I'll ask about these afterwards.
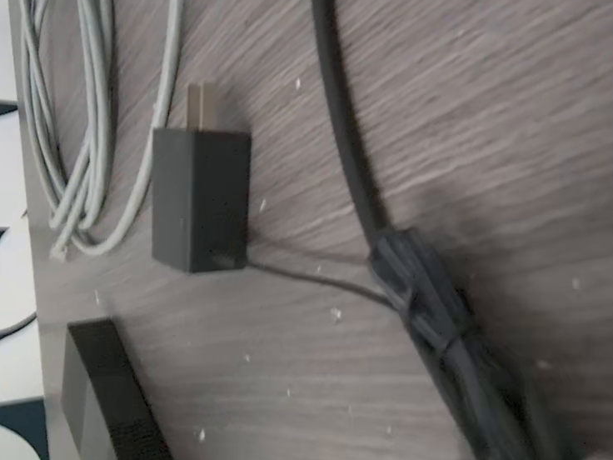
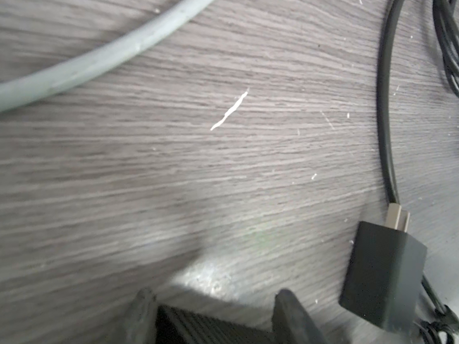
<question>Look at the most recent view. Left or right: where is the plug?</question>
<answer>Right.</answer>
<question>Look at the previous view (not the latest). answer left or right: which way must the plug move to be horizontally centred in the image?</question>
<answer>Right.</answer>
